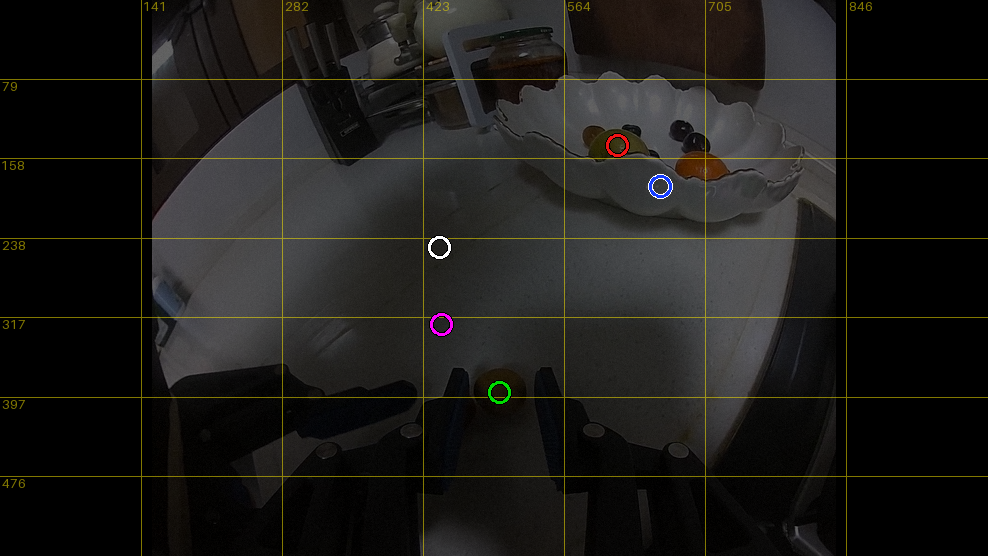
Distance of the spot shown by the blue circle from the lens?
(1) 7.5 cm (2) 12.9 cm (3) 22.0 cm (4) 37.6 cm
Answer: (2) 12.9 cm
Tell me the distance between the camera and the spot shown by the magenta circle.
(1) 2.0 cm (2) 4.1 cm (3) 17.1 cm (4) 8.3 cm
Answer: (3) 17.1 cm
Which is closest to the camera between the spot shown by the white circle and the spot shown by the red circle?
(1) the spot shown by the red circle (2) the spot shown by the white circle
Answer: (1) the spot shown by the red circle
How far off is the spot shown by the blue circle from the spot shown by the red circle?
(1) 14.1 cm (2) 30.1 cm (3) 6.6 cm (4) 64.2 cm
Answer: (3) 6.6 cm
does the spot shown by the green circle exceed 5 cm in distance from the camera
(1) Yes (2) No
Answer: (1) Yes
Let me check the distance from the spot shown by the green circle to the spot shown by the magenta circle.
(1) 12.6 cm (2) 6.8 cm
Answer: (2) 6.8 cm
